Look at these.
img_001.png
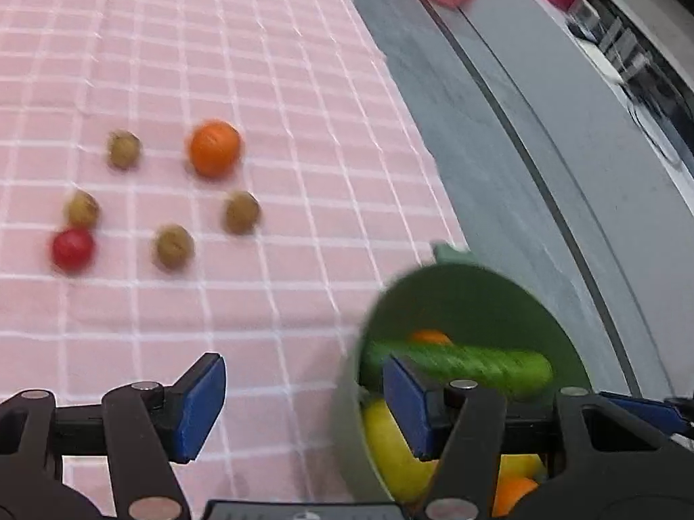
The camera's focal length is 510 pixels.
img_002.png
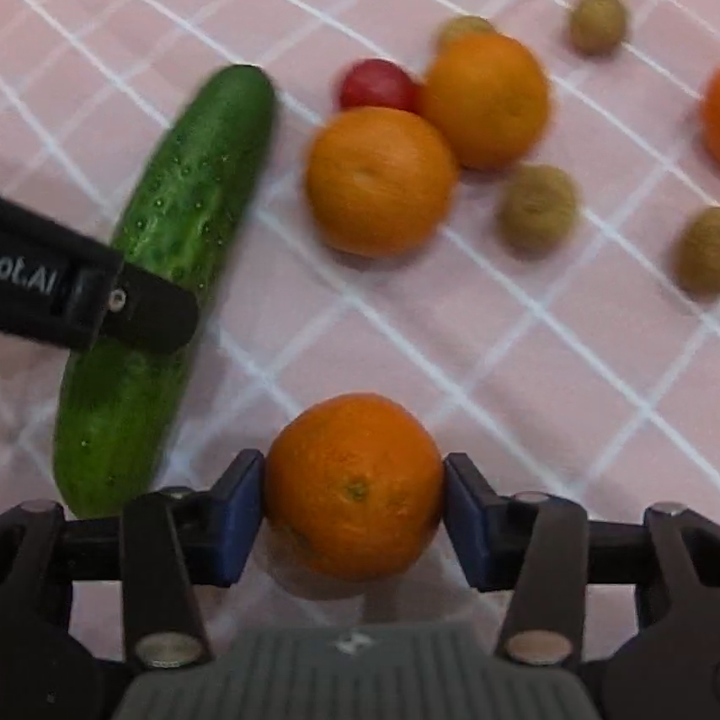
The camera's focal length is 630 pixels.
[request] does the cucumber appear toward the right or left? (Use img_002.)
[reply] Left
